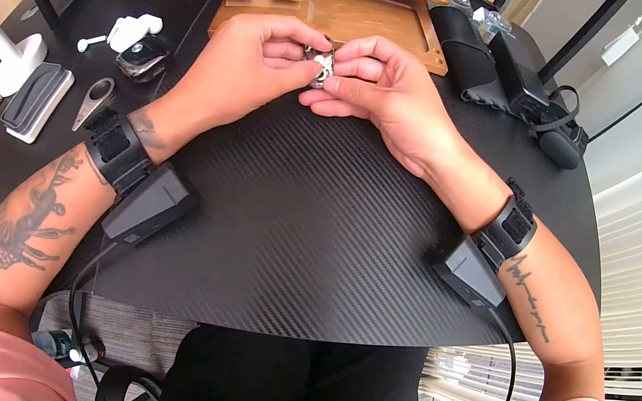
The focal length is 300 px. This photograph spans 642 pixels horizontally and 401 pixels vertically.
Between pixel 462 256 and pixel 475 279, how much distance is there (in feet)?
0.07

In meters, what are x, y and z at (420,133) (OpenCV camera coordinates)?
(0.071, -0.049, 0.201)

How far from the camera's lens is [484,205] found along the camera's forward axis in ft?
0.67

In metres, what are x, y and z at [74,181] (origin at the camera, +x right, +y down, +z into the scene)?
(-0.171, -0.018, 0.154)

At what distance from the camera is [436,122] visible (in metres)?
0.20

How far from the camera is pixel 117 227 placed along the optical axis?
173 millimetres

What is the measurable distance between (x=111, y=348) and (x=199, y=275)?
92.4 centimetres

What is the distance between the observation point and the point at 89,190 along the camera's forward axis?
0.538 ft

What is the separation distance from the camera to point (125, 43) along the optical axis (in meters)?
0.25

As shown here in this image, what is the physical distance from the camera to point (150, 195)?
178 mm

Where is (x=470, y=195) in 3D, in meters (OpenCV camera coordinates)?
(0.114, -0.005, 0.207)

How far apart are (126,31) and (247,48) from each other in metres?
0.21

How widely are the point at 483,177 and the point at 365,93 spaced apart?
109mm

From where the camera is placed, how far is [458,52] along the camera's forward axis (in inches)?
12.70

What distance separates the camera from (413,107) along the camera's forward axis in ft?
0.66

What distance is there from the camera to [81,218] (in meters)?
0.17
